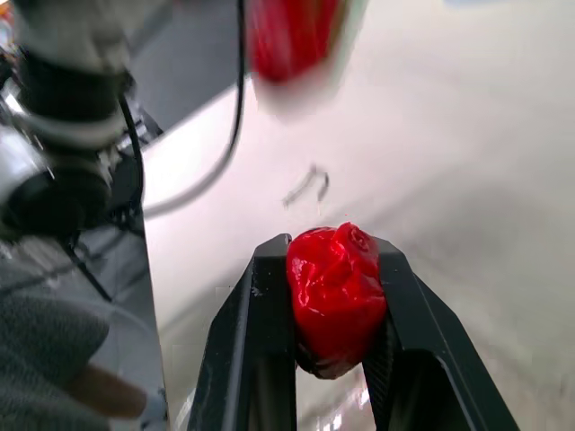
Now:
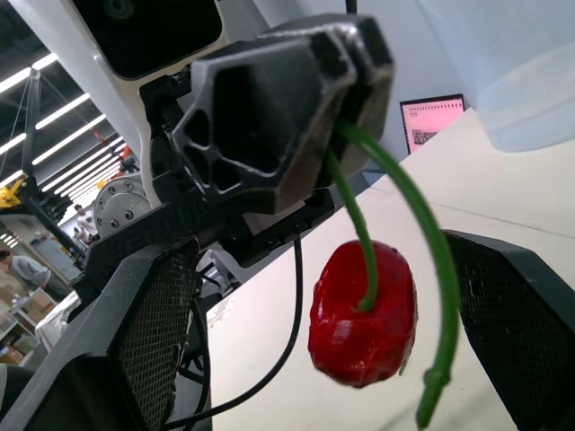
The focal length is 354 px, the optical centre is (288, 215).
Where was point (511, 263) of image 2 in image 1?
on the gripper
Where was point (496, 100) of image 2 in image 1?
out of view
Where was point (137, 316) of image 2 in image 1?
on the gripper
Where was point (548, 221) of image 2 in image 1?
[476, 73]
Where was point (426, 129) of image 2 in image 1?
out of view
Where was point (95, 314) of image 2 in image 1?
on the gripper
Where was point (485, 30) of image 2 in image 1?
out of view
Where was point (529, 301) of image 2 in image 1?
on the gripper
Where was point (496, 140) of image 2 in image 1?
out of view
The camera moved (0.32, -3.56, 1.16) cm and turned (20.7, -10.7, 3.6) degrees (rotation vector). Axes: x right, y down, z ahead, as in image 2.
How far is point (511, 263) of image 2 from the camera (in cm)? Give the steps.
In image 1: it moves with the camera, so can't triangulate
Depth by eye ≈ 6.8 cm
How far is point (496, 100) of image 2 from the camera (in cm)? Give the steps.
In image 1: out of view, so can't triangulate
Depth by eye ≈ 45.0 cm
